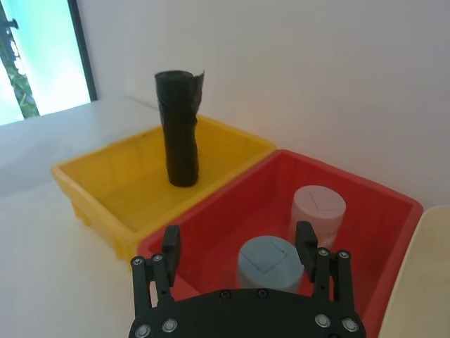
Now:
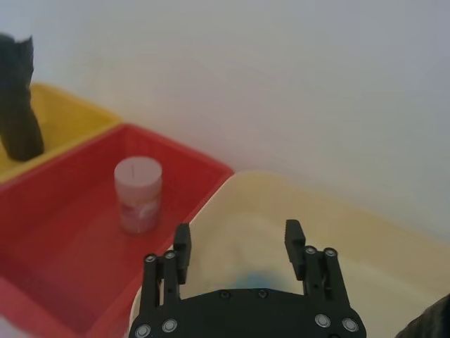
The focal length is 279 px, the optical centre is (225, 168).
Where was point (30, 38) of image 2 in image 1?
[203, 72]
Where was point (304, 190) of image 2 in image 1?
out of view
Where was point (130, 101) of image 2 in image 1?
[274, 127]
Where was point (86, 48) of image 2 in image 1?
[233, 78]
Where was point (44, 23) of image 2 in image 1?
[196, 60]
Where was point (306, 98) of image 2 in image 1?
out of view
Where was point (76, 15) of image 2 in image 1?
[228, 48]
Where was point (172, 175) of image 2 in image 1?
hidden
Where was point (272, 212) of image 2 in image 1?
out of view
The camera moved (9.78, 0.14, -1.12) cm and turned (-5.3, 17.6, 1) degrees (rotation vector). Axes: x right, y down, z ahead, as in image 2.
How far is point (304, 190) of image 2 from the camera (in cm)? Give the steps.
In image 1: out of view, so can't triangulate
Depth by eye ≈ 34.3 cm
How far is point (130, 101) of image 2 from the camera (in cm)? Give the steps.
In image 1: (274, 127)
Lens distortion: small
Without the rotation = (274, 127) rotated by (5.3, -17.6, -1) degrees = (187, 100)
Disparity in x = 187 − 130 = 57 px
Pixels from centre = 187 − 225 = -38 px
Depth = (focal length × move right − pixels from centre × move ahead) ÷ disparity = (279 × 9.78 − (-38) × (-1.12)) ÷ 57 = (2728.62 − 42.56) ÷ 57 = 2686.06 ÷ 57 = 47.1 cm
